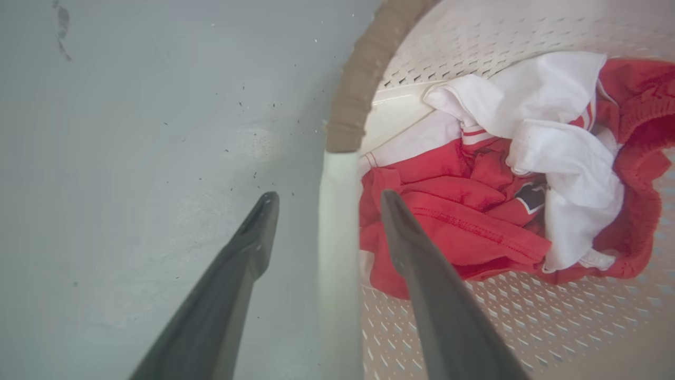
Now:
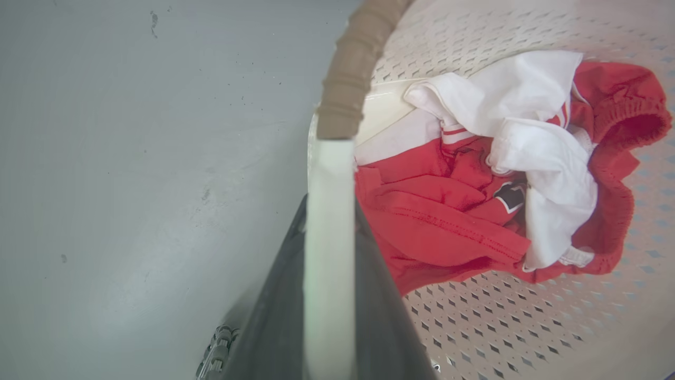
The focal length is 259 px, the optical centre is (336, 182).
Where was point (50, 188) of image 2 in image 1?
out of view
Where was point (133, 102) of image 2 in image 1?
[57, 181]
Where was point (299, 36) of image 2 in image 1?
[366, 27]
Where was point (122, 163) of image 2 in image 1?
[57, 288]
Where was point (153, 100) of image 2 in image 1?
[89, 177]
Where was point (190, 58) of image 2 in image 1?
[147, 88]
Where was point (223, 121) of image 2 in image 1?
[220, 208]
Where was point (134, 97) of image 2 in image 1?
[57, 172]
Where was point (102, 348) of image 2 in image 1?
out of view
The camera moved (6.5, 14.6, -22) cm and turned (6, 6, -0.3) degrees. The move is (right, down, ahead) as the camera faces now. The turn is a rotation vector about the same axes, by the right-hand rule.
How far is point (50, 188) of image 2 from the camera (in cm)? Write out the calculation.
Match in image 1: out of view, so can't triangulate
Depth ≈ 38.4 cm
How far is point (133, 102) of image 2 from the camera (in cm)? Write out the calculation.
Match in image 1: (57, 181)
Lens distortion: too large to triangulate
Depth ≈ 40.1 cm
